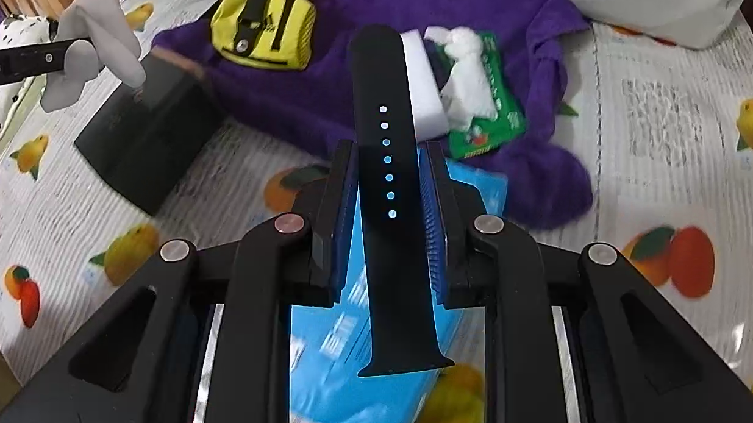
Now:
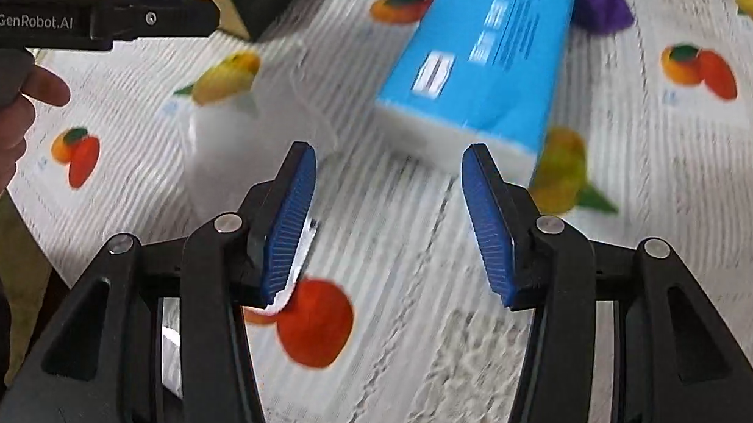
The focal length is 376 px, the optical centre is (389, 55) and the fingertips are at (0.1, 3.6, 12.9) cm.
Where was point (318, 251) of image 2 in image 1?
out of view
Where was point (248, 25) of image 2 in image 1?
[145, 198]
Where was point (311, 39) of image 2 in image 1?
[206, 220]
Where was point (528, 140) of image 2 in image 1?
out of view
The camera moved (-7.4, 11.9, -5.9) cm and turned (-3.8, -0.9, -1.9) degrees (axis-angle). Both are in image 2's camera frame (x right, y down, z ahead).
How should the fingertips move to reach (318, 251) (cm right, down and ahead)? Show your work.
In image 1: out of view, so can't triangulate
Depth ≈ 19.1 cm
Right of the camera ≈ -4.1 cm
Down from the camera ≈ 11.1 cm
From the fingertips = (right, down, depth) - fingertips = (-4.1, 11.1, 19.1) - (0.1, 3.6, 12.9) = (-4.2, 7.5, 6.2) cm
Between the fingers? no
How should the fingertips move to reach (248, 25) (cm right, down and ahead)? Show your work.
In image 1: (145, 198)
Lens distortion: too large to triangulate
Depth ≈ 29.5 cm
Right of the camera ≈ -11.7 cm
Down from the camera ≈ -2.5 cm
From the fingertips = (right, down, depth) - fingertips = (-11.7, -2.5, 29.5) - (0.1, 3.6, 12.9) = (-11.8, -6.1, 16.6) cm
Between the fingers? no
